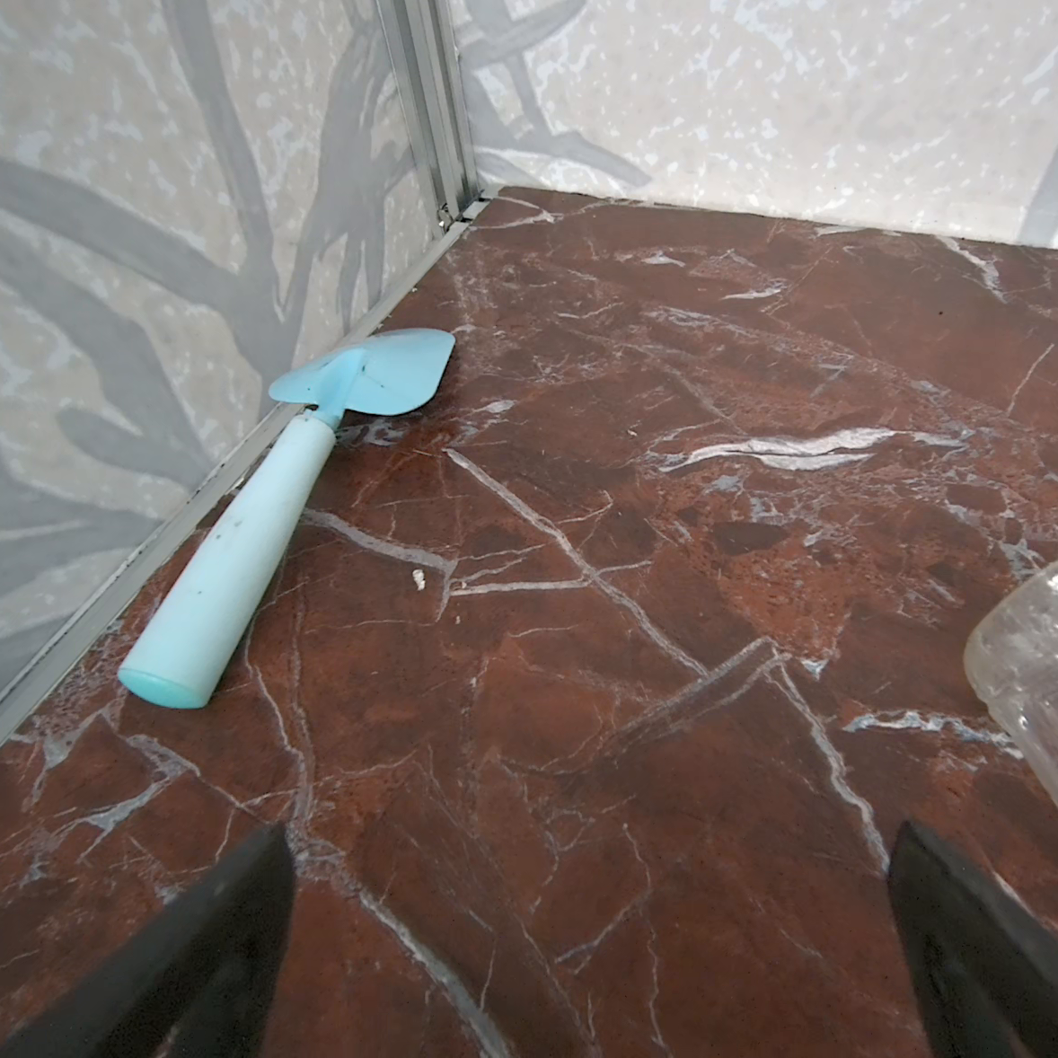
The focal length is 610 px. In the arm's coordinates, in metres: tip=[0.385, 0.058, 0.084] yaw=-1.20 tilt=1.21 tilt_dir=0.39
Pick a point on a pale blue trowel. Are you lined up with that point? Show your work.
Pale blue trowel: pixel (380, 374)
Going straight down, the gripper lands at: (601, 956)
Error right in the image ≈ -0.086 m
Error up in the image ≈ 0.185 m
Image right, in the arm's axes = (cos(yaw), sin(yaw)) = (cos(-1.20), sin(-1.20)) = (0.362, -0.932)
Image up, in the arm's axes = (-sin(yaw), cos(yaw)) = (0.932, 0.362)
Move = error right × image right + error up × image up = -0.086 × (0.362, -0.932) + 0.185 × (0.932, 0.362) = (0.141, 0.147) m
New position = tip + move = (0.385, 0.058) + (0.141, 0.147) = (0.526, 0.205) m
Distance to move = √(0.141² + 0.147²) = 0.204 m
Lined up (within 0.02 m)? 0.204 ≥ 0.02, so no
